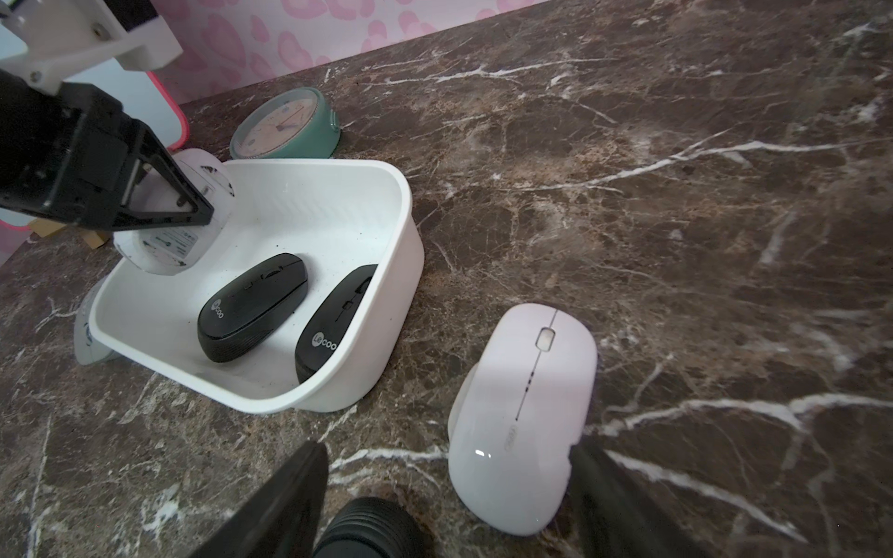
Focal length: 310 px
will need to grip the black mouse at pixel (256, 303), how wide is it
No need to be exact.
~0.05 metres
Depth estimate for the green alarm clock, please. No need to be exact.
~0.35 metres
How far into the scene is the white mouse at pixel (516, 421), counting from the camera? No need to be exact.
~0.15 metres
